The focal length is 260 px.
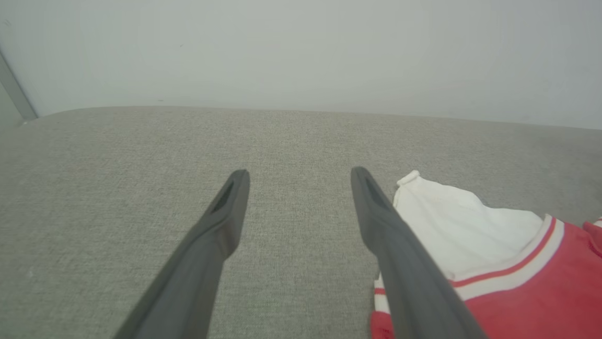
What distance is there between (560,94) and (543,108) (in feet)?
0.144

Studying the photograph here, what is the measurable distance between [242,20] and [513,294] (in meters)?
0.501

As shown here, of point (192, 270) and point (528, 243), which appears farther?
point (528, 243)

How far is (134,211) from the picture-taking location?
8.12 inches

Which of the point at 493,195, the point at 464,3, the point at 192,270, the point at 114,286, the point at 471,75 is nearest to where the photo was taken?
the point at 192,270

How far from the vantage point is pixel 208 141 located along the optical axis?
288mm

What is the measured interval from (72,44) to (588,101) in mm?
1119

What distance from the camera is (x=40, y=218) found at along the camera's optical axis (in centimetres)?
19.8

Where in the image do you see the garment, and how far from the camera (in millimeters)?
[529,270], 175 millimeters

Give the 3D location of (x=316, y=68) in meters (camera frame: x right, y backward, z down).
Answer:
(0.030, -0.488, -0.197)

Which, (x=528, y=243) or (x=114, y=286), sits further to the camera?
(x=528, y=243)

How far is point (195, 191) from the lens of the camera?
22.5 cm

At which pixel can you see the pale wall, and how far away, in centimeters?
(314, 40), 45.6 centimeters

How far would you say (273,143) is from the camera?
0.292 metres

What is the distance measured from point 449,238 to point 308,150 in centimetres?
15.6

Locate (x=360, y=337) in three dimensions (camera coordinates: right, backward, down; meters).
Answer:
(0.033, -0.145, 0.095)

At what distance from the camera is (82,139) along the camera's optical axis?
28.8 cm

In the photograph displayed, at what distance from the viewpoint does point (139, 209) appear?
0.680 feet

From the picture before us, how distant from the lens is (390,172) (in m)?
0.256
